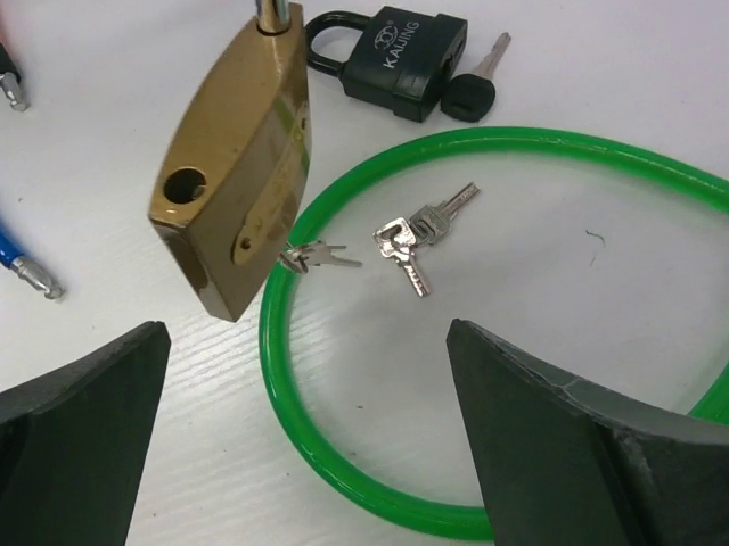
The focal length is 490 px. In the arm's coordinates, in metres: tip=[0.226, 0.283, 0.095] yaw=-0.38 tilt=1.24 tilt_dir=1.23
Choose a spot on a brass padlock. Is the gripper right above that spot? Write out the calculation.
Brass padlock: pixel (232, 175)
Going straight down, the gripper lands at: (334, 373)
Error right in the picture ≈ -0.006 m
Error up in the picture ≈ 0.017 m
Picture right, in the arm's axes = (cos(yaw), sin(yaw)) = (cos(-0.38), sin(-0.38)) = (0.929, -0.371)
Picture up, in the arm's axes = (-sin(yaw), cos(yaw)) = (0.371, 0.929)
Move = error right × picture right + error up × picture up = -0.006 × (0.929, -0.371) + 0.017 × (0.371, 0.929) = (0.001, 0.018) m
Goal = tip + move = (0.226, 0.283) + (0.001, 0.018) = (0.227, 0.301) m
Distance to move = √(0.001² + 0.018²) = 0.018 m
Lined up (within 0.02 m)? 0.018 < 0.02, so yes
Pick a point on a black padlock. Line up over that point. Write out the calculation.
Black padlock: pixel (394, 74)
Going straight down, the gripper lands at: (334, 373)
Error right in the picture ≈ 0.036 m
Error up in the picture ≈ 0.145 m
Picture right, in the arm's axes = (cos(yaw), sin(yaw)) = (cos(-0.38), sin(-0.38)) = (0.929, -0.371)
Picture up, in the arm's axes = (-sin(yaw), cos(yaw)) = (0.371, 0.929)
Move = error right × picture right + error up × picture up = 0.036 × (0.929, -0.371) + 0.145 × (0.371, 0.929) = (0.087, 0.121) m
Goal = tip + move = (0.226, 0.283) + (0.087, 0.121) = (0.313, 0.404) m
Distance to move = √(0.087² + 0.121²) = 0.149 m
Lined up already (within 0.02 m)? 0.149 ≥ 0.02, so no
